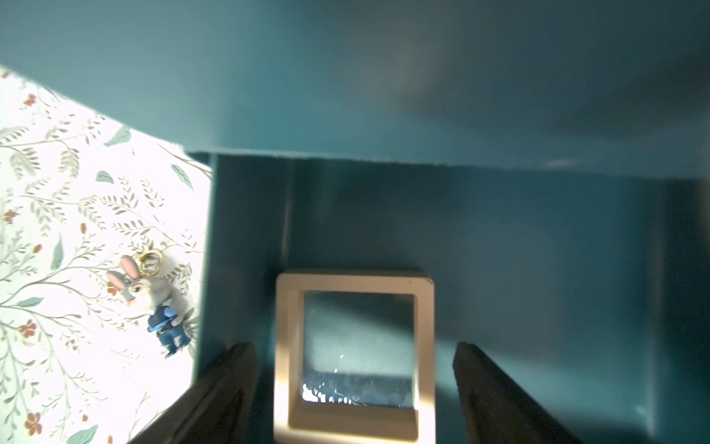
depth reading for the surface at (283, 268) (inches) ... 5.2
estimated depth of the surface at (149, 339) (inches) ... 8.8
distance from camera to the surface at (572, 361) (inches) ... 4.6
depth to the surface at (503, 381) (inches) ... 2.9
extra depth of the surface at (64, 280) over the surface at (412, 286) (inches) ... 5.1
